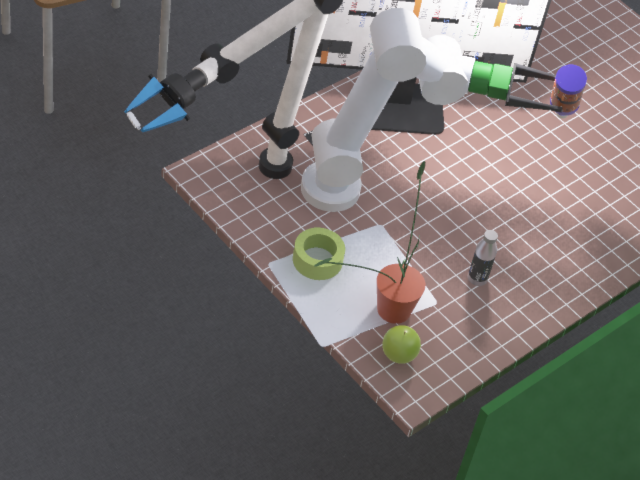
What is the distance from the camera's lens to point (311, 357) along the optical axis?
4.395m

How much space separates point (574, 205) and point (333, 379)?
94.3cm

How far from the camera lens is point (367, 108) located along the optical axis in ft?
11.324

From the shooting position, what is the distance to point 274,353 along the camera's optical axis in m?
4.389

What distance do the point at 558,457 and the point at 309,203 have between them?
814mm

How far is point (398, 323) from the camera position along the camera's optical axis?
3476mm

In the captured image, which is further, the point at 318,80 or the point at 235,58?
the point at 318,80

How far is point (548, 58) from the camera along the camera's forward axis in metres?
4.102

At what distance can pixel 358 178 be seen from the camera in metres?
3.599

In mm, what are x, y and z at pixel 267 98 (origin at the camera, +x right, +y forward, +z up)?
(-168, 5035, 453)

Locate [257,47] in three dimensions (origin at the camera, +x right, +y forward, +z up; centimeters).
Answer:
(-13.6, 341.9, 41.9)

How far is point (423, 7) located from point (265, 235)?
647 mm

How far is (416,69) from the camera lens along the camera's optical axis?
3349mm

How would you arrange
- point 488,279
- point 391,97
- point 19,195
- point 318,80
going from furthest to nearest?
point 318,80
point 19,195
point 391,97
point 488,279

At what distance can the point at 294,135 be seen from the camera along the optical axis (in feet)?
11.892

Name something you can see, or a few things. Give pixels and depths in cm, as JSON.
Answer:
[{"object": "bottle", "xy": [483, 259], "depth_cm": 350.4}]

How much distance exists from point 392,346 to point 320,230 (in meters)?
0.356

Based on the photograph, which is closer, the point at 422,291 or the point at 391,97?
the point at 422,291
